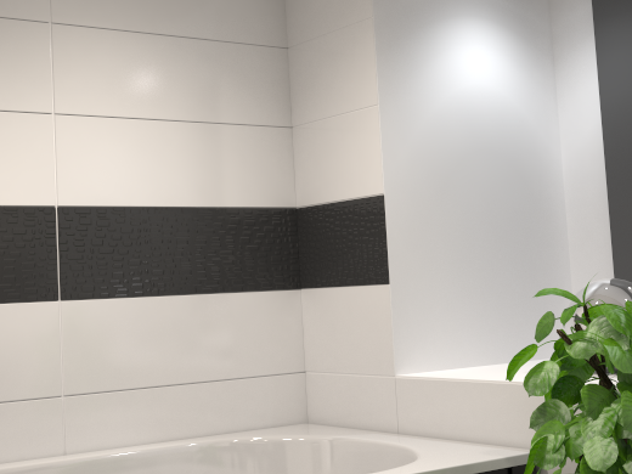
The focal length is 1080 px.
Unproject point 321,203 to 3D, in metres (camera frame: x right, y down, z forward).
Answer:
(0.02, -0.11, 3.61)

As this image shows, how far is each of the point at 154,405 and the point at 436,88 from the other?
1361mm

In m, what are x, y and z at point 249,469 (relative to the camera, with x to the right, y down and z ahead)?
(-0.21, 0.72, 3.34)

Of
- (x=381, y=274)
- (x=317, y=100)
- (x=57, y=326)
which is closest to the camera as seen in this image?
(x=57, y=326)

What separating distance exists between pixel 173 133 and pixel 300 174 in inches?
19.6

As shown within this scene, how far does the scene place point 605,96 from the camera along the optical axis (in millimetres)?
3704

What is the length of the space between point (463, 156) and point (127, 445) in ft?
4.68

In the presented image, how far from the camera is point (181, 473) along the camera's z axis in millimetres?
3251

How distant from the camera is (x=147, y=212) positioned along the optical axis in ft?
11.0

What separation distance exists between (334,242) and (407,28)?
0.73 m

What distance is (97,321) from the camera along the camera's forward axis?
322cm

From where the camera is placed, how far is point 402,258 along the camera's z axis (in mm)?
3389

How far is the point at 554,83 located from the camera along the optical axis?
153 inches

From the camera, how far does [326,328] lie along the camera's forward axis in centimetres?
359

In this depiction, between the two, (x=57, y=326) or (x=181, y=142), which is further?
(x=181, y=142)

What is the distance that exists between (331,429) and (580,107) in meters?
1.42

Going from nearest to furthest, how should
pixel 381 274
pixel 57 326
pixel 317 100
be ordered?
1. pixel 57 326
2. pixel 381 274
3. pixel 317 100

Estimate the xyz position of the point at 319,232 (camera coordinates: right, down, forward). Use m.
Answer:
(0.01, -0.01, 3.62)

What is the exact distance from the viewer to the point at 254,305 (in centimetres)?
358

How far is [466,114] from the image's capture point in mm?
3610

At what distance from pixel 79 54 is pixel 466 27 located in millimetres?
1298

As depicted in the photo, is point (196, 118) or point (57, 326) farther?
point (196, 118)

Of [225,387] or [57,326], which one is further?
[225,387]
